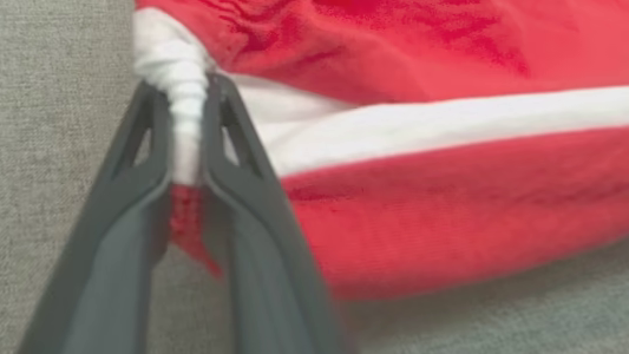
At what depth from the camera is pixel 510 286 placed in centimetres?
20.5

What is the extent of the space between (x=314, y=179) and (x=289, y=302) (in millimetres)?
63

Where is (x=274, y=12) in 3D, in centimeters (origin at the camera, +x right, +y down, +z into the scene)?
(-0.8, -3.7, 12.9)

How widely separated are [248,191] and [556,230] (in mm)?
111

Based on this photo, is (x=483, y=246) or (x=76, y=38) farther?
(x=76, y=38)

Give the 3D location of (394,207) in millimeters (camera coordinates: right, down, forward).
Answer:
(17, 6, 142)

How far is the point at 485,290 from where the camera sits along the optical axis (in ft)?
0.657

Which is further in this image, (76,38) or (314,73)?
(76,38)

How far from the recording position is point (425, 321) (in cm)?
18.7

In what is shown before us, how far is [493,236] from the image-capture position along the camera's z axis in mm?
155

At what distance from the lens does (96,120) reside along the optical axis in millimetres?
176

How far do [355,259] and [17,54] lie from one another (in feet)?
0.424

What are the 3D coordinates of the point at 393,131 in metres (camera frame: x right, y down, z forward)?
(0.017, -0.011, 0.138)

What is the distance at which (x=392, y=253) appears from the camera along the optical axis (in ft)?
0.463

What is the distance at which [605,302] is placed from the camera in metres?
0.217

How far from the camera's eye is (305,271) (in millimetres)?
71

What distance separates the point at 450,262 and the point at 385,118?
0.036 meters

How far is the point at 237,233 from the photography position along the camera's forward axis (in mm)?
74

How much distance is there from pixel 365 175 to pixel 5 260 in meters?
0.095

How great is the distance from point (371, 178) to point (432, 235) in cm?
2.1
